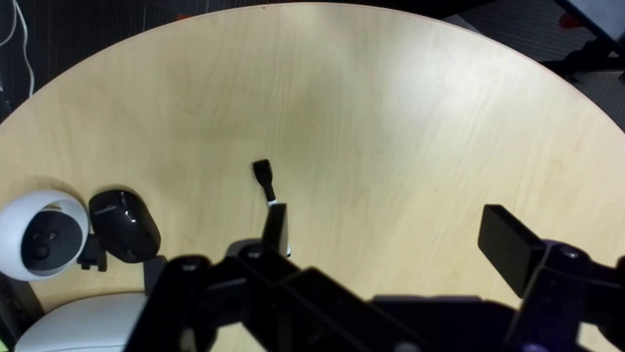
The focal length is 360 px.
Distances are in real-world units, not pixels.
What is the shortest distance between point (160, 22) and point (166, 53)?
88.4 cm

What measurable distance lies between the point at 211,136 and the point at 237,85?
6.3 centimetres

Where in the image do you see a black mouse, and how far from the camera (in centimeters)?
(125, 225), 39.5 centimeters

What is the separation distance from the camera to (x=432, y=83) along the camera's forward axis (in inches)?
14.93

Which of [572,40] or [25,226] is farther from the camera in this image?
[572,40]

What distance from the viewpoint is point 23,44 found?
1.16 m

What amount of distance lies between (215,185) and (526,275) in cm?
34.7

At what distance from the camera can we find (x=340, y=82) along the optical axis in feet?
1.24

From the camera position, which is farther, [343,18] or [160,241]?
[160,241]

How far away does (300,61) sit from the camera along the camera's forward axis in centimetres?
37.2

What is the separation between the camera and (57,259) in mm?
398

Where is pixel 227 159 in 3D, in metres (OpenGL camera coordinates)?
(-0.100, 0.021, -0.405)

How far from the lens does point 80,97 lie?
38.2 centimetres

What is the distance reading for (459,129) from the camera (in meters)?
0.40

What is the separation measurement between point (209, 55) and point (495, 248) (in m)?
0.33

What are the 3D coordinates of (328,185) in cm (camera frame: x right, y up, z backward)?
(1.5, -0.9, -41.5)

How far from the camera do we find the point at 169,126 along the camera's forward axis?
1.290 ft

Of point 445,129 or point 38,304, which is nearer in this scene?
point 445,129
